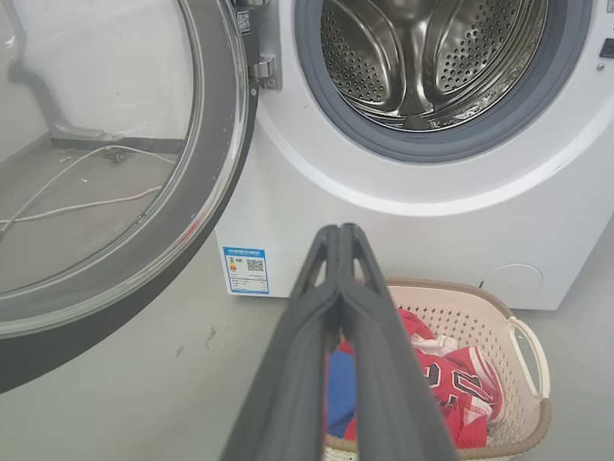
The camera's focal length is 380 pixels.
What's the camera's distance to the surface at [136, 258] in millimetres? approximately 347 mm
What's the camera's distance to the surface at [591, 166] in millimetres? approximately 460 mm
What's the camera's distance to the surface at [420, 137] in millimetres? approximately 507 mm
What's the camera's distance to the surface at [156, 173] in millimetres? approximately 359 mm
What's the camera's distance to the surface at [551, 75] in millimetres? approximately 418 mm
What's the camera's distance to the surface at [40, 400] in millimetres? approximately 614 mm
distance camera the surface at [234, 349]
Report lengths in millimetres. approximately 664 mm
